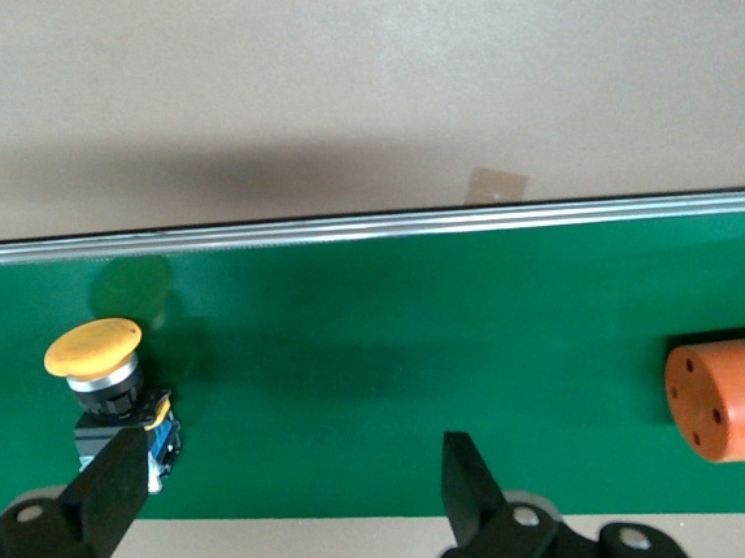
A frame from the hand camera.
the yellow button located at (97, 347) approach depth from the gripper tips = 4.7 cm
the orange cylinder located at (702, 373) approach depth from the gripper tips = 2.6 cm
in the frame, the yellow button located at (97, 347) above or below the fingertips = above
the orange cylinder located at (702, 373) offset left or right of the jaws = 15.2 cm right
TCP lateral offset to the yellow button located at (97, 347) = 8.7 cm left
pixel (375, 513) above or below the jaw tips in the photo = below
